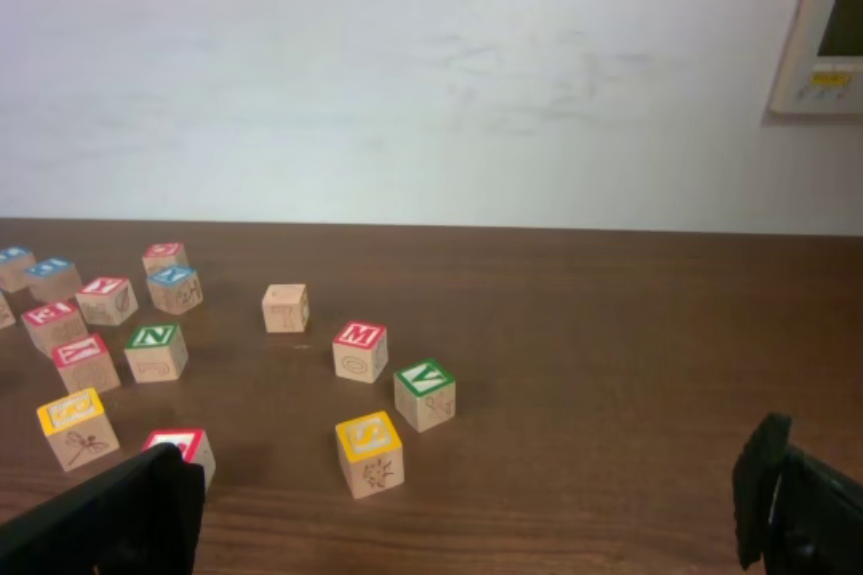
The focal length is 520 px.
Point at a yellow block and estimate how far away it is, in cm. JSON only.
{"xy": [369, 438], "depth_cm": 29.3}
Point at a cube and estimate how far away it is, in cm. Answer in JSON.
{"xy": [155, 345], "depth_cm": 36.7}
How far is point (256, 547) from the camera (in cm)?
26.5
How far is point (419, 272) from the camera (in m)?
0.527
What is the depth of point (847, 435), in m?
0.337
